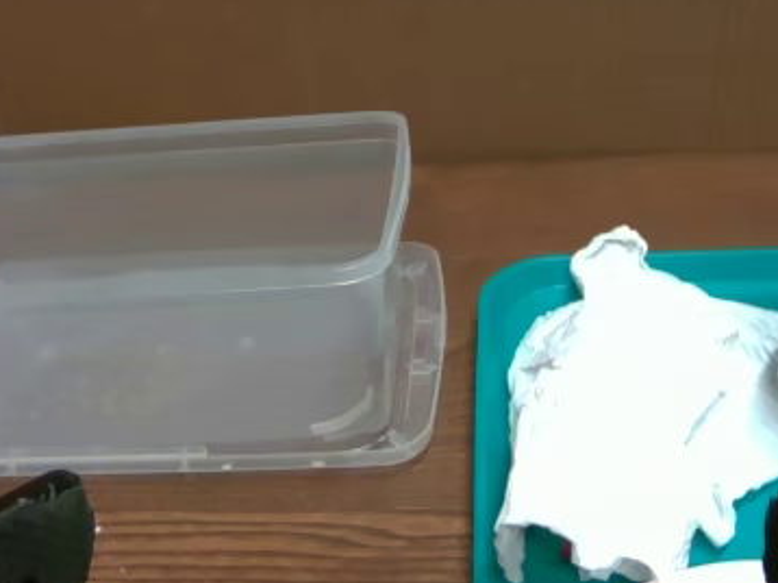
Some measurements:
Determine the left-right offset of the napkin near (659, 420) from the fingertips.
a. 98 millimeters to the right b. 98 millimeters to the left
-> a. 98 millimeters to the right
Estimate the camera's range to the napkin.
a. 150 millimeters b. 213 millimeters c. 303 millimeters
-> c. 303 millimeters
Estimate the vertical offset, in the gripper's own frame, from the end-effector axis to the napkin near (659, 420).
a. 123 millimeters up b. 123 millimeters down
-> b. 123 millimeters down
